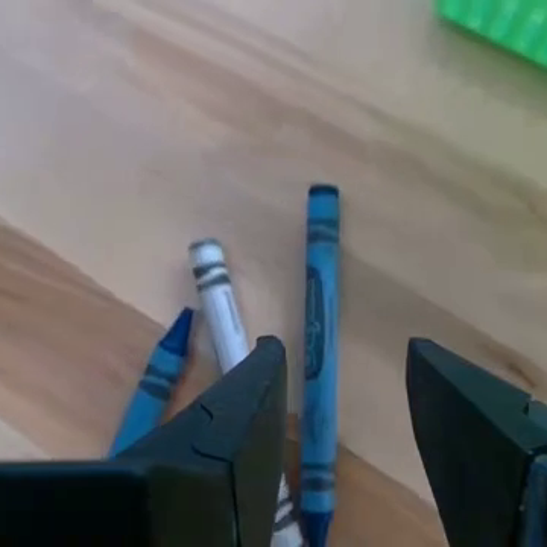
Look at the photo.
[request] Which side should the blue wax crayon at (164, 369) be moved toward, right or left in this photo, to come in line with the gripper?
[reply] Right.
[request] Quick check: is the white crayon at (211, 274) more than 20 mm away from the fingertips on the gripper, as the crow flies? (Y/N)
[reply] Y.
[request] Should the gripper be moved down or up in the picture so that it moves toward the blue wax crayon at (164, 369)?
[reply] Down.
